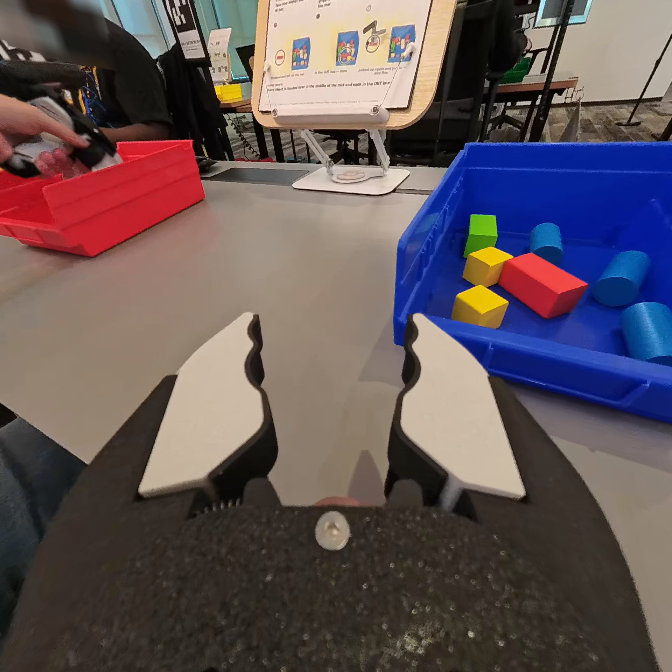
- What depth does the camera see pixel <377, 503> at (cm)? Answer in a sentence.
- Relative to the camera, pixel <377, 503> sits at a depth of 16.3cm.
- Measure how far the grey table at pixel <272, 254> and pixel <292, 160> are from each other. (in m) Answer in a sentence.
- The grey table at pixel <272, 254> and pixel <292, 160> sit about 3.937m from each other.
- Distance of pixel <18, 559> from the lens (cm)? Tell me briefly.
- Measured from the camera, pixel <18, 559> is 27.2cm away.
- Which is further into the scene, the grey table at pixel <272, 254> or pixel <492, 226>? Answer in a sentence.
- Comparing the grey table at pixel <272, 254> with pixel <492, 226>, the object at greater depth is the grey table at pixel <272, 254>.
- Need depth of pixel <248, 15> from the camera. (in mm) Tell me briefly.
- The estimated depth of pixel <248, 15> from the camera is 4918mm.
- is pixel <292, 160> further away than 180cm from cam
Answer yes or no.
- yes
